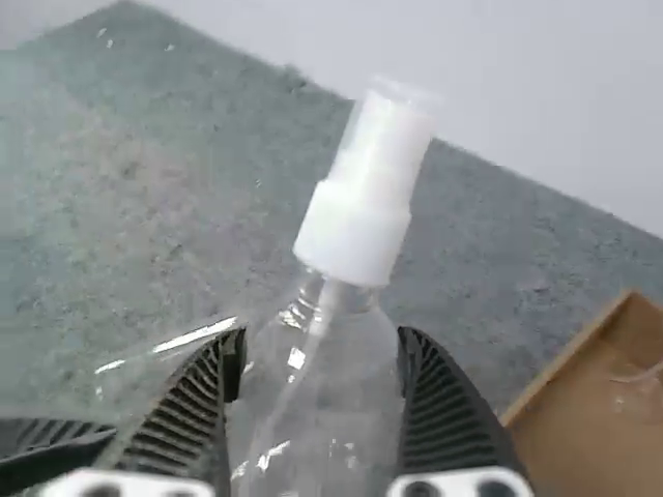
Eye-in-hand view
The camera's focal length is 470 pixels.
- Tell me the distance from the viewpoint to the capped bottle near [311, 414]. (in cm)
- ~12.4 centimeters
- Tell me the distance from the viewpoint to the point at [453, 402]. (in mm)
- ~99 millimeters
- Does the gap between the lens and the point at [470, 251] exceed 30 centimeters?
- Yes
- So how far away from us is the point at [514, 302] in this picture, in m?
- ~0.396 meters
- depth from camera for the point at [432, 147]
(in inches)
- ~20.5 inches
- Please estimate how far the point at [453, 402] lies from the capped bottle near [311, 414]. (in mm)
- ~42 millimeters
